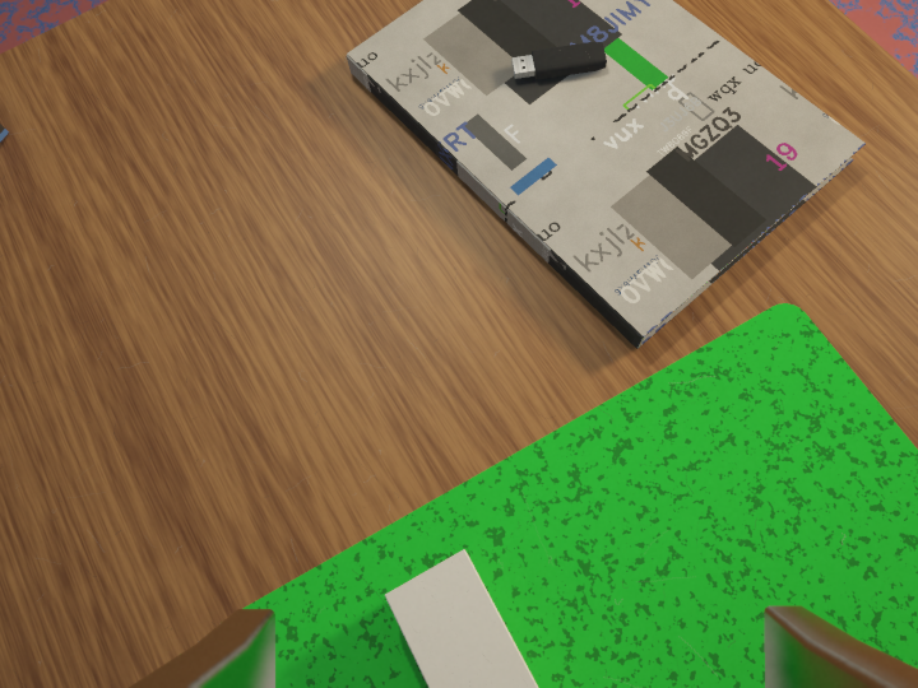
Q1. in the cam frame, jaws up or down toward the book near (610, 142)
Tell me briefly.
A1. Shift up, then it points at the book near (610, 142).

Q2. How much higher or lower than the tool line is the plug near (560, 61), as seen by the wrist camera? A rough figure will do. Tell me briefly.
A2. That's 23 cm up, gripper frame.

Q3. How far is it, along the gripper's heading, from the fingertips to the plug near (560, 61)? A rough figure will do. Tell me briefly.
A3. Roughly 27 cm ahead of the tips.

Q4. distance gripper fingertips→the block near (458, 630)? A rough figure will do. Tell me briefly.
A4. Close to 18 cm.

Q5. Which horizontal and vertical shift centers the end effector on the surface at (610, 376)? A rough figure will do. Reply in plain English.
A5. 6 cm to the right and 5 cm up in the gripper's frame.

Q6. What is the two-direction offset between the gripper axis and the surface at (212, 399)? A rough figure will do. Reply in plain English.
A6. 14 cm to the left and 4 cm up, then it's aligned.

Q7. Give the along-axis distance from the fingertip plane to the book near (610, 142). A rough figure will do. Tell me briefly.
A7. 26 cm from the fingertips.

